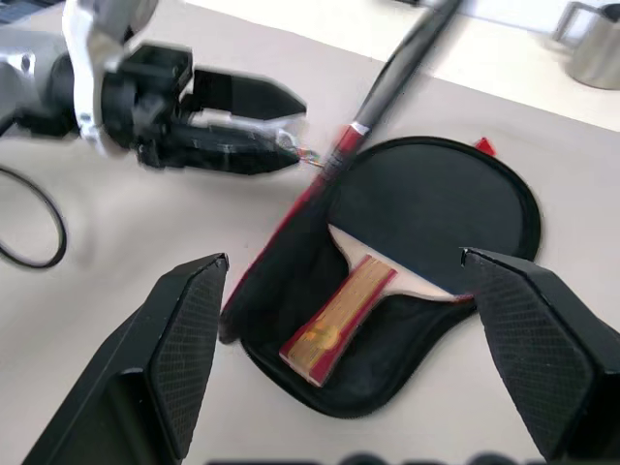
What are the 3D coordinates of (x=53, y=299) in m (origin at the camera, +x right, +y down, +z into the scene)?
(-0.183, 0.049, 0.275)

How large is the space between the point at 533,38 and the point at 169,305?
63.2cm

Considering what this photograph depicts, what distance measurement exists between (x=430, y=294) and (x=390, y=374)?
67 millimetres

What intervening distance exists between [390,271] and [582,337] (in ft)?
0.729

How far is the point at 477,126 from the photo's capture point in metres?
0.400

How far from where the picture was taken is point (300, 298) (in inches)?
10.77

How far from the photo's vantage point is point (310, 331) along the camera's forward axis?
0.848ft

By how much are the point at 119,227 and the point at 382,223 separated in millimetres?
216

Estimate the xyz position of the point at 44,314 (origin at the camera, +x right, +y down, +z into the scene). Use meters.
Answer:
(-0.186, 0.058, 0.269)

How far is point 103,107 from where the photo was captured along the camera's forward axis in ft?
0.691

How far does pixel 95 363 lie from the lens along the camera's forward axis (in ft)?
0.203

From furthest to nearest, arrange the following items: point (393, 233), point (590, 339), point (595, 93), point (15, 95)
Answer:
1. point (595, 93)
2. point (393, 233)
3. point (15, 95)
4. point (590, 339)

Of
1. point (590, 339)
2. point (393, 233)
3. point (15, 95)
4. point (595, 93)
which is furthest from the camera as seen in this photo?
point (595, 93)

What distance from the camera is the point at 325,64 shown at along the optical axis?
470mm

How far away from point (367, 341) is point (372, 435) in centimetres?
5.6

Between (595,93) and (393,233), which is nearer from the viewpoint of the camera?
(393,233)

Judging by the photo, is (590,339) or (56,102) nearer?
(590,339)

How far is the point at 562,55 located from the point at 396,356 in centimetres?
48.0

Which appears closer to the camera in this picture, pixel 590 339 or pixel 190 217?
pixel 590 339

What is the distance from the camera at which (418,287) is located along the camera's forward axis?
0.281m

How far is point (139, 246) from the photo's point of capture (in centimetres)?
30.2

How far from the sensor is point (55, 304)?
27.3cm

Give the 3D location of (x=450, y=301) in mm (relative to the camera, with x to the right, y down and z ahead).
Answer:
(104, 50, 274)
